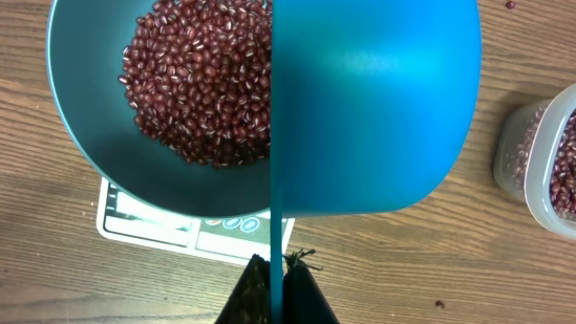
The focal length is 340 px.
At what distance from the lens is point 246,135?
0.227 m

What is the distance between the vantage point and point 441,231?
316mm

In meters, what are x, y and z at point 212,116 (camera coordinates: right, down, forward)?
(-0.049, -0.030, 0.221)

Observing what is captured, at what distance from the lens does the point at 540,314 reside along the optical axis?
342 millimetres

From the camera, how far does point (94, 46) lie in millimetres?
193

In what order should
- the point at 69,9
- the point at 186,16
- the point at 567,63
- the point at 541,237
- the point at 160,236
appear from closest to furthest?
1. the point at 69,9
2. the point at 186,16
3. the point at 160,236
4. the point at 567,63
5. the point at 541,237

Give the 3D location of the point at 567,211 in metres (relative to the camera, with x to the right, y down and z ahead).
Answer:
(0.238, 0.042, 0.290)

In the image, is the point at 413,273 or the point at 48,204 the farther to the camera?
the point at 413,273

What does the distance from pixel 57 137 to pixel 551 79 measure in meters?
0.425

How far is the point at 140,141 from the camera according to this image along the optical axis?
0.700 ft

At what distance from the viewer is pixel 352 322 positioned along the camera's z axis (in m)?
0.321

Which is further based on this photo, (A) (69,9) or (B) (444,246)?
(B) (444,246)

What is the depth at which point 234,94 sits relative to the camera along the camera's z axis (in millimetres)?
217

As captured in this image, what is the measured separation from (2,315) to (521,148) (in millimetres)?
444

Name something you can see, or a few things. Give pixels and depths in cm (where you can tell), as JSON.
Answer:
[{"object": "beans", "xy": [199, 74], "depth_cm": 21.5}, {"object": "blue scoop", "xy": [372, 91]}]

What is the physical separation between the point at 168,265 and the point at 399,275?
20.8cm

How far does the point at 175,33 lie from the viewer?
215 millimetres

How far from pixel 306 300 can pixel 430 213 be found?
275mm
